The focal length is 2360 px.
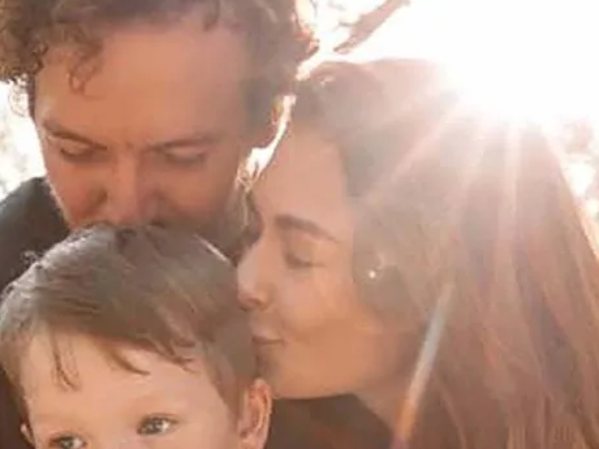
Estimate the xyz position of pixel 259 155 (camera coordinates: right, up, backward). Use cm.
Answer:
(-5, 8, -270)

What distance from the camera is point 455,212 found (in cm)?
253

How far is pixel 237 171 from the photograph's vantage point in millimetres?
2658

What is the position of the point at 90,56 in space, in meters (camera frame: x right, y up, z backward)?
(-0.22, 0.18, -2.53)

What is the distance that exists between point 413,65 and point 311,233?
0.24 m

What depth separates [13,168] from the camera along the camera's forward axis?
4.65 metres

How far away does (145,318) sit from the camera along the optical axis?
2285 millimetres

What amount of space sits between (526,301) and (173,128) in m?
0.42

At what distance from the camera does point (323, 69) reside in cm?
257

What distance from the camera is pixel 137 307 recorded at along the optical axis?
7.50 feet

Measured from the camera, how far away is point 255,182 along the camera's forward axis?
252 centimetres

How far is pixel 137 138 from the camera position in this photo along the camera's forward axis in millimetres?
2516

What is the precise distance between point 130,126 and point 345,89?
24 cm

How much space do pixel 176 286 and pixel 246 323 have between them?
0.38 feet

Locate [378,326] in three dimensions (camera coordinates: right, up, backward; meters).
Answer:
(0.08, -0.11, -2.52)

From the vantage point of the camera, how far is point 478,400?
2522mm

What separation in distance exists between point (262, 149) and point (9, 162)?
79.8 inches

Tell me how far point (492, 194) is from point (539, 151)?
82mm
